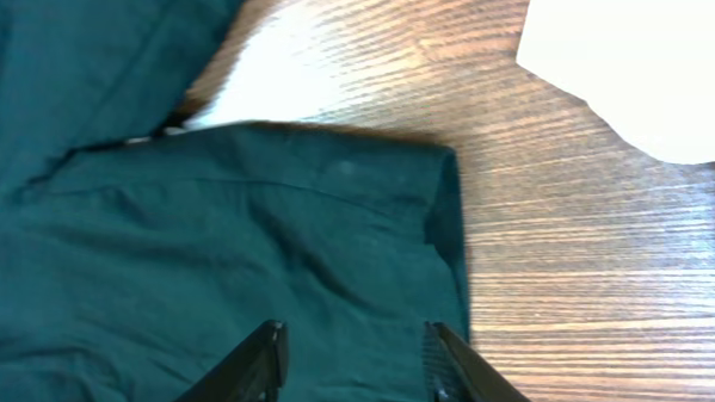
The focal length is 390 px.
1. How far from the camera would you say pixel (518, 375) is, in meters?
0.191 meters.
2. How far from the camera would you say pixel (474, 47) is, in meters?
0.142 meters.
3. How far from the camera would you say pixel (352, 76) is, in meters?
0.160 meters.
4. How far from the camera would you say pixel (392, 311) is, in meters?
0.189 meters.
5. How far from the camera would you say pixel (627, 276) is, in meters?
0.157 meters.
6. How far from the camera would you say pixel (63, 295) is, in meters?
0.252 meters.
